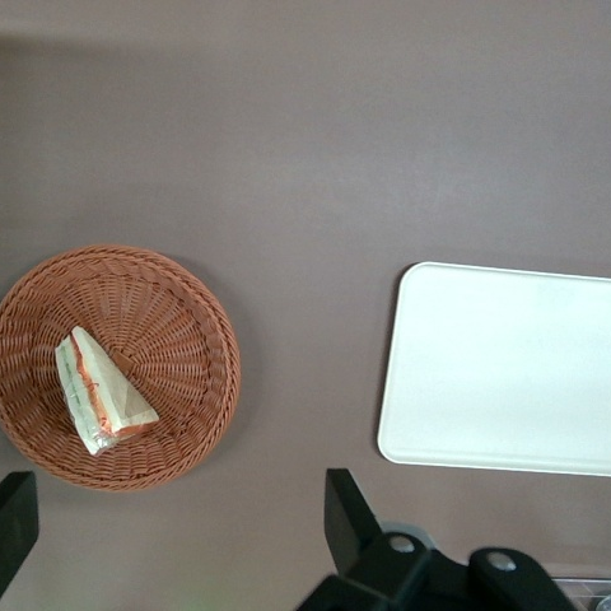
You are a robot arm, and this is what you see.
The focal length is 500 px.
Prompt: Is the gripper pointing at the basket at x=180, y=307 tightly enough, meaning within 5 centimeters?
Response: No

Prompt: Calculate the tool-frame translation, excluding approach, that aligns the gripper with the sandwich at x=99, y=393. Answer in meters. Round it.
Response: Left: 0.14 meters and down: 0.09 meters

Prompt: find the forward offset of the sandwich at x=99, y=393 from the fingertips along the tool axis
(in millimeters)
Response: Approx. 351 millimeters

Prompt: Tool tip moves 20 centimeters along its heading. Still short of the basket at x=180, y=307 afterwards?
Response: Yes

